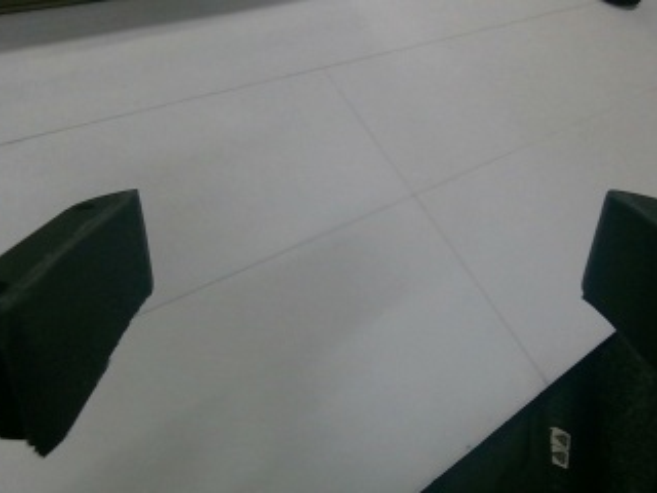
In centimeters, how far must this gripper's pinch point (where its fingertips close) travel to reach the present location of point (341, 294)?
8.8

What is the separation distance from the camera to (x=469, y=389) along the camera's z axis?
186 mm

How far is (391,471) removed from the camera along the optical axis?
16.4 cm

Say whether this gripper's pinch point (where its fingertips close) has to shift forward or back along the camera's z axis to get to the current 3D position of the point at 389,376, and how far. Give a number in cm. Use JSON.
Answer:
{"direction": "forward", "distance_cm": 7.3}

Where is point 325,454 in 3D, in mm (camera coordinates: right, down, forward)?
(-1, 76, 162)

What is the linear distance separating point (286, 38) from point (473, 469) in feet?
0.779

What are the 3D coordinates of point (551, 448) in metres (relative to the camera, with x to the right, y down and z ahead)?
(0.091, 0.083, 0.179)

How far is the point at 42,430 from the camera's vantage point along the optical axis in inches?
2.45

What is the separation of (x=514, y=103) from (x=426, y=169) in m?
0.091

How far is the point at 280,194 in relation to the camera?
208 millimetres

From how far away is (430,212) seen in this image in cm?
22.3

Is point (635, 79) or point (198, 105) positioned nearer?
point (198, 105)

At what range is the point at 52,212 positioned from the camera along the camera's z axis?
0.180 metres

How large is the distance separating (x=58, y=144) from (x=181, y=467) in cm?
14.2

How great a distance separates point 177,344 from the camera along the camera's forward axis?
6.59 inches

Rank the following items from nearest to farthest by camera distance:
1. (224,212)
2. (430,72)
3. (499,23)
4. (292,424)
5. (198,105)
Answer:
(292,424), (224,212), (198,105), (430,72), (499,23)

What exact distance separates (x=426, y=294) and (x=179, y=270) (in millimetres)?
107

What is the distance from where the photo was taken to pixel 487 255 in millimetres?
220

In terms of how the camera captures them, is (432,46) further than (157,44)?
Yes

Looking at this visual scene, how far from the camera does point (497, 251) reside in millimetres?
222

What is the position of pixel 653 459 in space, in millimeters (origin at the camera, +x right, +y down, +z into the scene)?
(139, 91, 185)

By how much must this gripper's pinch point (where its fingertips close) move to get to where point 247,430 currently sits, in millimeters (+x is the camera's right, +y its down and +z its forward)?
(-36, 70, 52)

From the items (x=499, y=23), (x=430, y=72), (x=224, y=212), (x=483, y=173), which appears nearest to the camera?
(x=224, y=212)

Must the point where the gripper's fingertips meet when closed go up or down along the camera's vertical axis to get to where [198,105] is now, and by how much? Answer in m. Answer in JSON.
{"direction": "up", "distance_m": 0.065}

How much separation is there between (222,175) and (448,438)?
0.148 m

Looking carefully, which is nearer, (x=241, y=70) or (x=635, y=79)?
(x=241, y=70)

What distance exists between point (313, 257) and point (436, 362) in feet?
0.227
